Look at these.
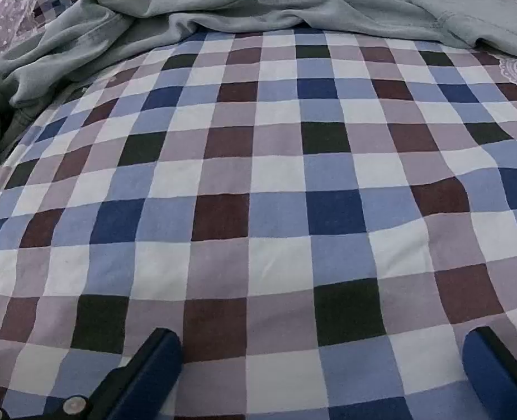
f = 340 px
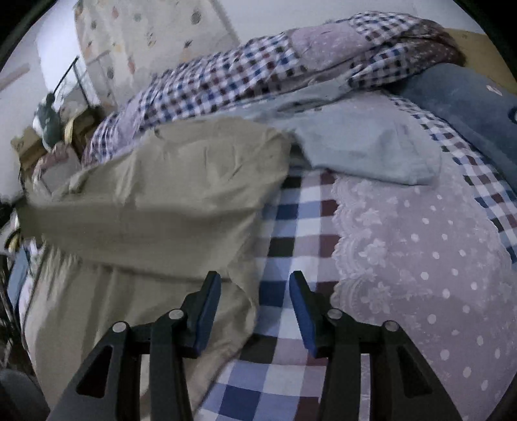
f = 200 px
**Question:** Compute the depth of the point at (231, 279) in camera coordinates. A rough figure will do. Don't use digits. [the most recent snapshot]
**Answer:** sixteen centimetres

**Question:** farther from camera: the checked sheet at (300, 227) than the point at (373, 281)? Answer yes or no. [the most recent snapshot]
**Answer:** yes

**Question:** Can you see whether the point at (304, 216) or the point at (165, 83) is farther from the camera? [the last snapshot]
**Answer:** the point at (165, 83)

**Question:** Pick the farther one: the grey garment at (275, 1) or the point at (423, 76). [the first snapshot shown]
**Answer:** the grey garment at (275, 1)

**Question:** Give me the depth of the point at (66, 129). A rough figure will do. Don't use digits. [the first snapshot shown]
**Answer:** twenty-two centimetres

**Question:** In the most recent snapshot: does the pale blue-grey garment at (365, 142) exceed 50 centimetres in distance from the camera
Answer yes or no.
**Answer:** no

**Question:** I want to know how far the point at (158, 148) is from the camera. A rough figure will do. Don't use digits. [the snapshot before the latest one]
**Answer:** eighteen centimetres

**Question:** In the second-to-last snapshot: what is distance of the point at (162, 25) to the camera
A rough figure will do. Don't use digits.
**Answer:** twenty-eight centimetres

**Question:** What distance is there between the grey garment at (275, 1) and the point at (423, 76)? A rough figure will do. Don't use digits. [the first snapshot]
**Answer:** fourteen centimetres

